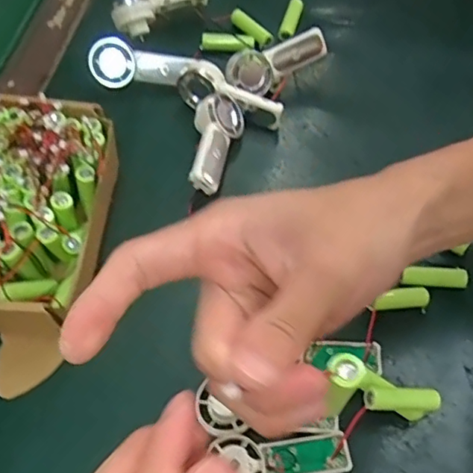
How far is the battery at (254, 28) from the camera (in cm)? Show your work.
Endpoints: (231, 13), (269, 43)
Real span ≈ 4.8 cm
Apparent span = sqrt((269 - 231)^2 + (43 - 13)^2) = 48 px
Focal length ≈ 550 px
Depth = focal length * real span / apparent span = 550 * 4.8 / 48 = 55.0 cm
